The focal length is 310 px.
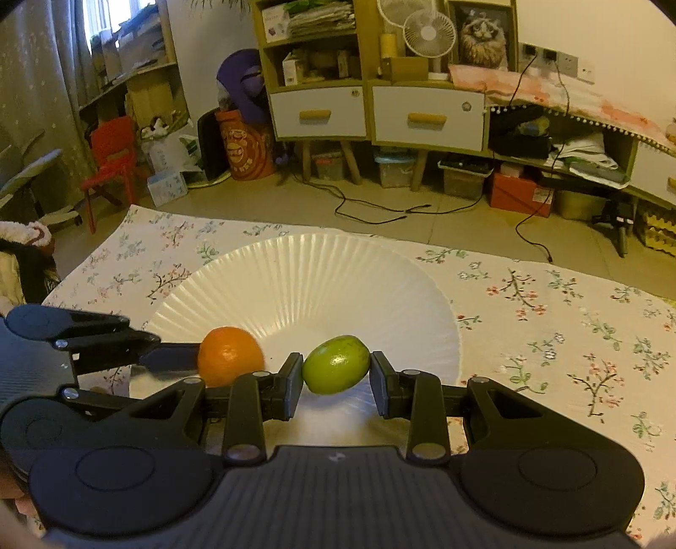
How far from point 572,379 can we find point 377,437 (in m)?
0.15

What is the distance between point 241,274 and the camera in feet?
0.81

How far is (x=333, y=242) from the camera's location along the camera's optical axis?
0.25 m

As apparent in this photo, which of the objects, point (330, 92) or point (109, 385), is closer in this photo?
point (109, 385)

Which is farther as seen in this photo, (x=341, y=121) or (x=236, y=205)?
(x=236, y=205)

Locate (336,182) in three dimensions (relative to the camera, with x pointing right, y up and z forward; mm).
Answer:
(6, 416, 1198)

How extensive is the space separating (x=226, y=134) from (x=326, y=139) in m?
0.49

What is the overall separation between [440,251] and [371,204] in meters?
0.80

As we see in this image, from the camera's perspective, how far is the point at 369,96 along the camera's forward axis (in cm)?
88.0

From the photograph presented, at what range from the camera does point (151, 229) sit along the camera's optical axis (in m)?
0.40

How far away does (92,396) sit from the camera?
9.7cm

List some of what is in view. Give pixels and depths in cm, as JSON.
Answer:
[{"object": "green fruit", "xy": [336, 364], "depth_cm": 13.4}, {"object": "floral tablecloth", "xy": [549, 317], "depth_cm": 20.8}, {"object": "white fluted plate", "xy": [338, 275], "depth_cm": 24.1}, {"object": "orange", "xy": [230, 355], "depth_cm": 16.5}]

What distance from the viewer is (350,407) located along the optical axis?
0.17 meters

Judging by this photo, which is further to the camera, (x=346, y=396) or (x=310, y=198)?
(x=310, y=198)

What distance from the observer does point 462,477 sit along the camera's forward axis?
0.05 meters

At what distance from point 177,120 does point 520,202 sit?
1617mm

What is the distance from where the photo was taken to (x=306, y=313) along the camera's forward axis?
23.7 cm

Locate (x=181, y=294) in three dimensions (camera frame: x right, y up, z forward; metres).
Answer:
(-0.120, -0.005, 0.225)
